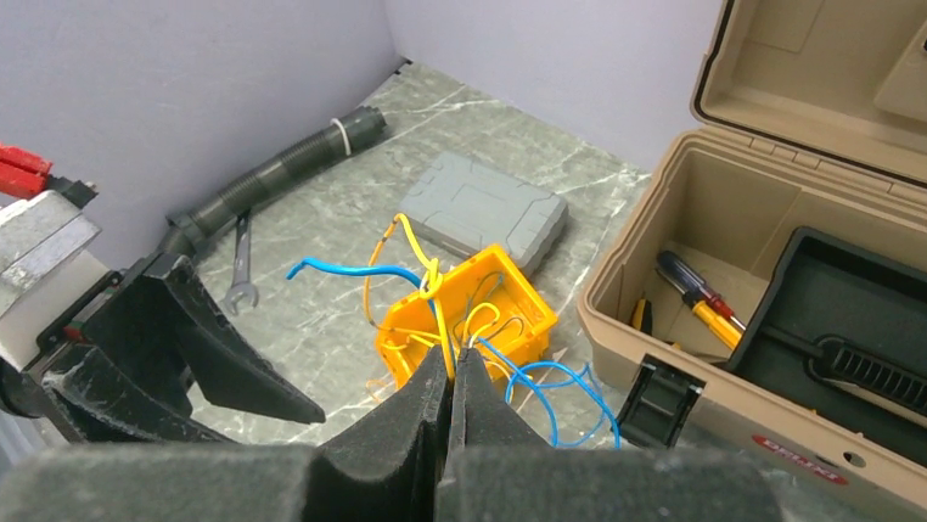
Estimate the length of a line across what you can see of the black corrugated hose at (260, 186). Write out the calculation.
Actual size ~ 36.2 cm
Opposite edges: (160, 249), (380, 112)
Size in pixels = sqrt((380 - 160)**2 + (249 - 112)**2) = 259 px
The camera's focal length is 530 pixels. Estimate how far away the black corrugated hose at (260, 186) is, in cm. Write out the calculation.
Depth = focal length * actual size / size in pixels = 530 * 36.2 / 259 = 74.1 cm
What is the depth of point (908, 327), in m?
0.49
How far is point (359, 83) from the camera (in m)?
0.89
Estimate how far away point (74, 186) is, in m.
0.21
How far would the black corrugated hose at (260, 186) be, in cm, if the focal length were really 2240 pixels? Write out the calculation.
Depth = focal length * actual size / size in pixels = 2240 * 36.2 / 259 = 313.1 cm
